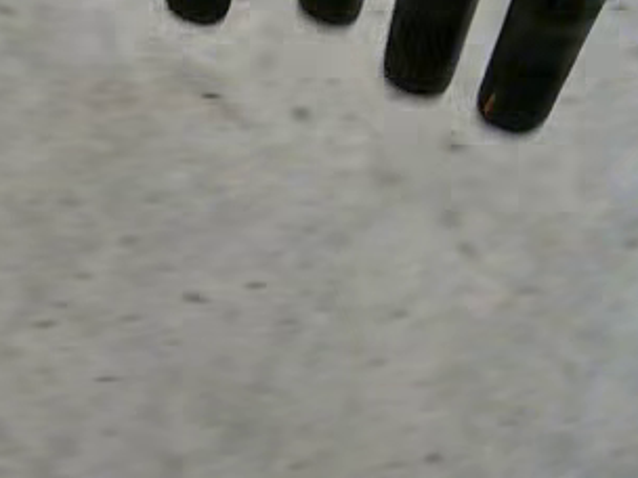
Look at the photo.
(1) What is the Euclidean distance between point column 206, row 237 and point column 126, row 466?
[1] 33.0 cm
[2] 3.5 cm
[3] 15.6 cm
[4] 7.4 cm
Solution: 3
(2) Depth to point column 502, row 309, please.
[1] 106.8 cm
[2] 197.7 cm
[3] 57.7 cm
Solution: 3
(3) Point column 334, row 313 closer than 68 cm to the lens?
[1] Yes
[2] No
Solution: 1
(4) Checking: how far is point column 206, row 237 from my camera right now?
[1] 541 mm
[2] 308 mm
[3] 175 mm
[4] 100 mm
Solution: 1
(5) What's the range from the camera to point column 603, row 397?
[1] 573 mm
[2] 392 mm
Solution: 1
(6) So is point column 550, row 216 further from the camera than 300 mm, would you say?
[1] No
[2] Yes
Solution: 2
